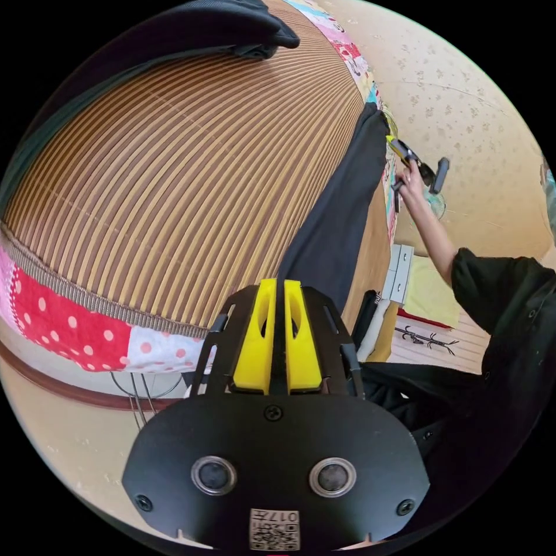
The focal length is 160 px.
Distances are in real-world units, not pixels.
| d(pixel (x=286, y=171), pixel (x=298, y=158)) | 5.1 cm |
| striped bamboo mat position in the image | (x=173, y=167) |
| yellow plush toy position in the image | yellow plush toy not found |
